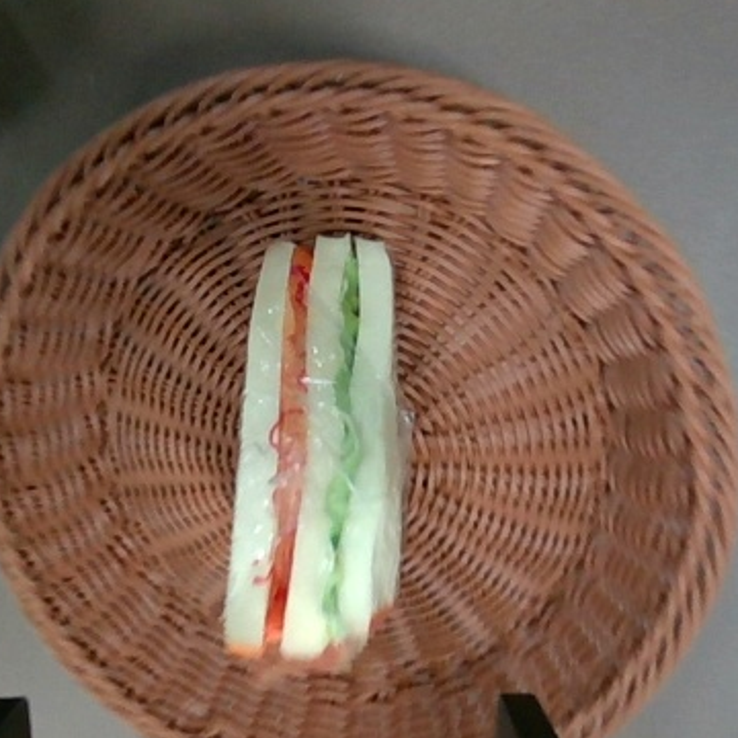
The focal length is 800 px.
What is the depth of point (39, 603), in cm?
33.4
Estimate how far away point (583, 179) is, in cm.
24.7
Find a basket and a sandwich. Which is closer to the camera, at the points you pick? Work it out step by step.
Basket: at (568, 452), depth ≈ 31.5 cm
Sandwich: at (316, 452), depth ≈ 24.8 cm
Comparison: 24.8 < 31.5
Closer: sandwich
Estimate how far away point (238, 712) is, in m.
0.355
